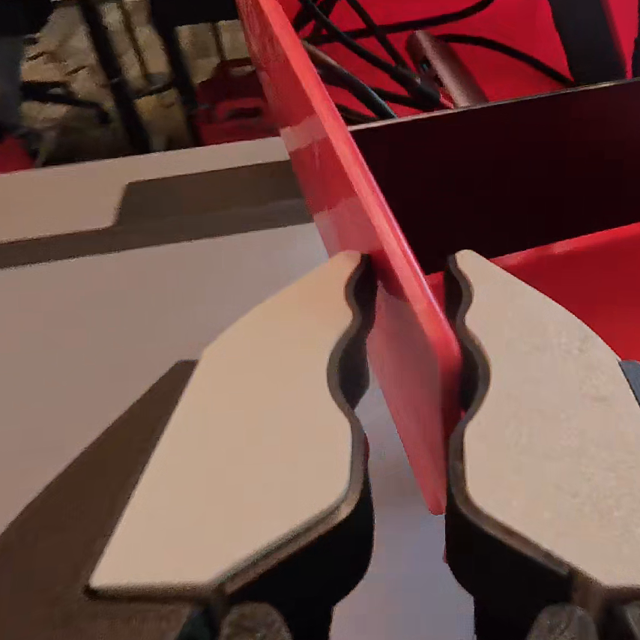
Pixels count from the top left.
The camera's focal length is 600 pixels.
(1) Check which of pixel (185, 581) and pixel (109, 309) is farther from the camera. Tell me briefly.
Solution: Pixel (109, 309) is further away.
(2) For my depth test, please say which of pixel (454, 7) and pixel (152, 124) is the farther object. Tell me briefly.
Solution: Pixel (152, 124) is the more distant one.
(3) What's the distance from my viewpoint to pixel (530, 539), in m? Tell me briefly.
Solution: Somewhere near 0.066 meters.
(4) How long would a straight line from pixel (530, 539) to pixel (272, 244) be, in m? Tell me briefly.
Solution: Looks like 0.494 meters.
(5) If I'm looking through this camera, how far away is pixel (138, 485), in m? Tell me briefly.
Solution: 0.079 meters.
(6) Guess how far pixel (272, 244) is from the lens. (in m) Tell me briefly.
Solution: Its depth is about 0.547 meters.
